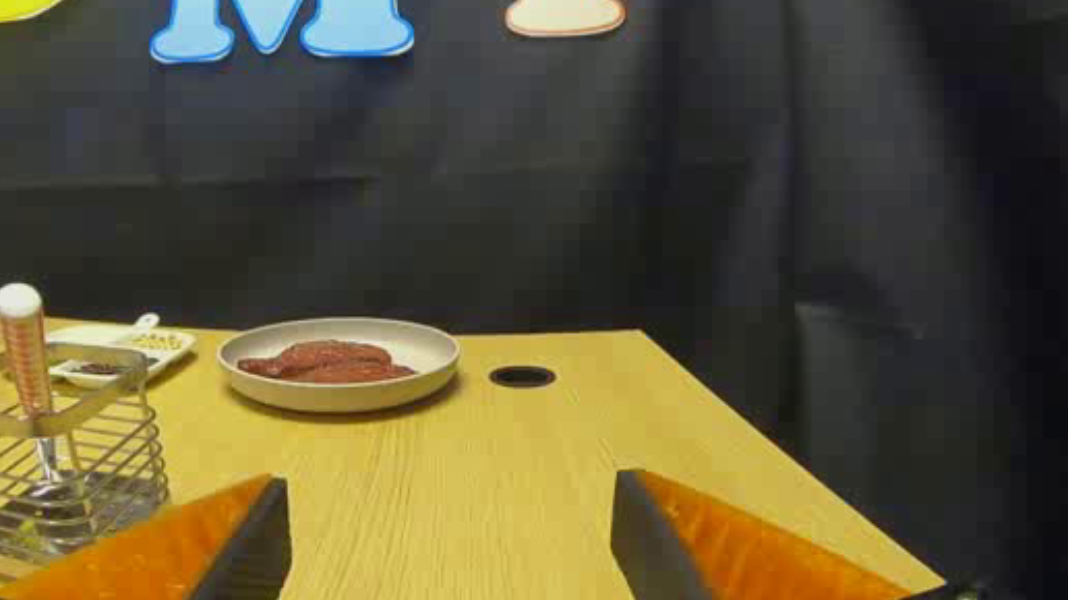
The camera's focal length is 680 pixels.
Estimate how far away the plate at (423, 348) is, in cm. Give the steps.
Actual size ≈ 18.5 cm
Edge pixels: (220, 366), (454, 366)
Apparent size = 454 − 220 = 234 px
Distance from the camera = focal length × actual size ÷ apparent size = 680 × 18.5 ÷ 234 = 53.8 cm
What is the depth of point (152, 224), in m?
0.801
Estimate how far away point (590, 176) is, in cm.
86.4
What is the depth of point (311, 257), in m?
0.828
